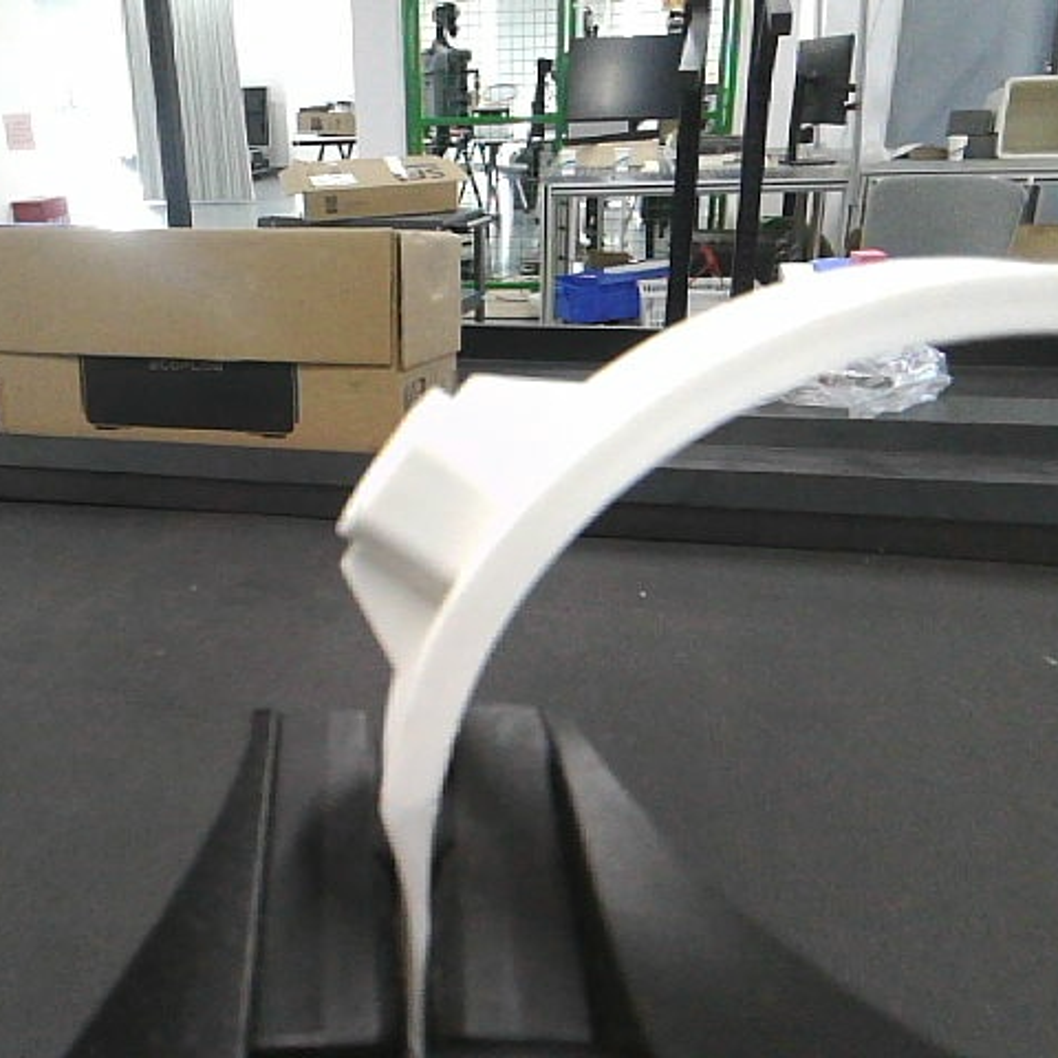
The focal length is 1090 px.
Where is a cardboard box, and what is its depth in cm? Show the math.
Position in the image: (221, 331)
Edges: (214, 439), (219, 230)
Apparent size = √((219 − 214)² + (439 − 230)²) = 209 px
Actual size ≈ 20.8 cm
Depth = focal length × actual size / apparent size = 1090 × 20.8 / 209 = 108.5 cm
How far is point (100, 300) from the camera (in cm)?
109.2
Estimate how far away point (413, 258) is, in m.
1.04
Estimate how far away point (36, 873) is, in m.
0.64
